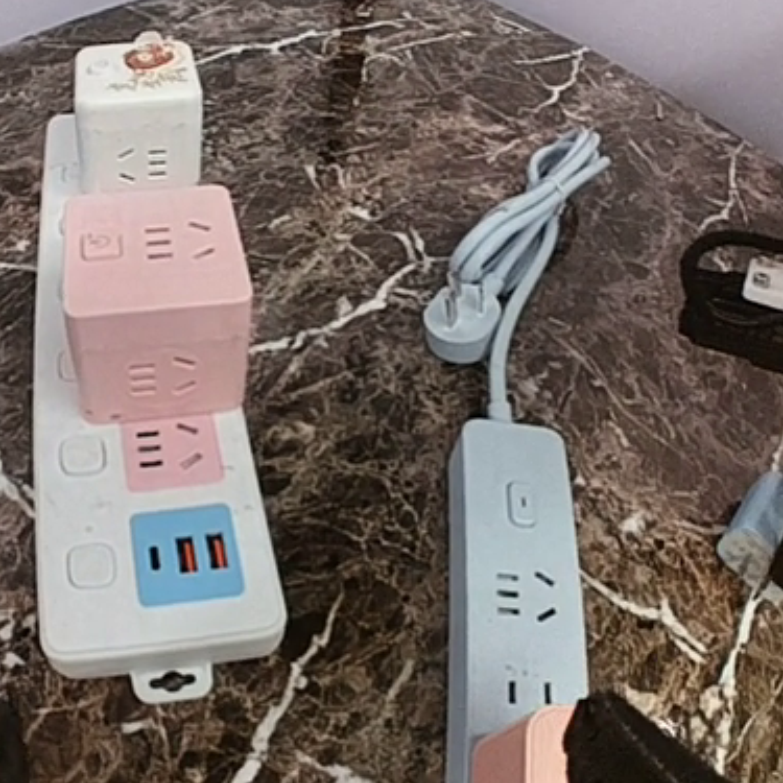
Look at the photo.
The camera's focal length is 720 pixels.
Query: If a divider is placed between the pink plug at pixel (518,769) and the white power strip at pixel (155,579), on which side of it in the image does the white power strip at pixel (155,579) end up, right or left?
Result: left
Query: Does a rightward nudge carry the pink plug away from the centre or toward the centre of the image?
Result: away from the centre
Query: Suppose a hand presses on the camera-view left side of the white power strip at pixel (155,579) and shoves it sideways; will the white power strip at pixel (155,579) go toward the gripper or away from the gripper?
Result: toward the gripper
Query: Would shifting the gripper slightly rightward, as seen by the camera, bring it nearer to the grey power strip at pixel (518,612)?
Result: yes
